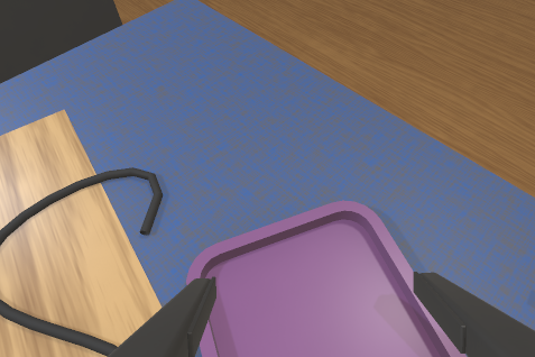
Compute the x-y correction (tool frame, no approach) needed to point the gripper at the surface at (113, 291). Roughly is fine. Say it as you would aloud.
left: one hundred thirteen millimetres / down: forty-six millimetres
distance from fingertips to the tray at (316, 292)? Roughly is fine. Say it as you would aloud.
one hundred millimetres
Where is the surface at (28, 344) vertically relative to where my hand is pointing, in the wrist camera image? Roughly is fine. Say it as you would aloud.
down: sixty-seven millimetres
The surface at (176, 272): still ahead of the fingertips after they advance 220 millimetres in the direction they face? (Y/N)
N
